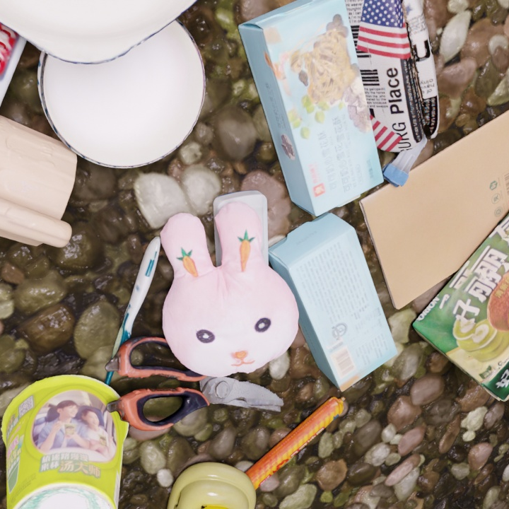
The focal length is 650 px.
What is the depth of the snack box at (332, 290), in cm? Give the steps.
Edge pixels: (301, 225), (370, 373)
Real size ≈ 16.3 cm
Apparent size = √((370 − 301)² + (373 − 225)²) = 163 px
Distance = focal length × real size / apparent size = 650 × 16.3 / 163 = 65.0 cm
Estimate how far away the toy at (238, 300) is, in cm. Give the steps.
Edge pixels: (227, 202), (227, 376)
Real size ≈ 15.3 cm
Apparent size = 376 − 202 = 174 px
Distance = focal length × real size / apparent size = 650 × 15.3 / 174 = 57.2 cm
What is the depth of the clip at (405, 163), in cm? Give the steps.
Edge pixels: (425, 137), (398, 186)
Real size ≈ 5.5 cm
Apparent size = √((425 − 398)² + (186 − 137)²) = 56 px
Distance = focal length × real size / apparent size = 650 × 5.5 / 56 = 63.8 cm
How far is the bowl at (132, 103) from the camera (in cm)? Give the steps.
Edge pixels: (46, 118), (205, 78)
Real size ≈ 12.0 cm
Apparent size = √((205 − 46)² + (118 − 78)²) = 164 px
Distance = focal length × real size / apparent size = 650 × 12.0 / 164 = 47.6 cm
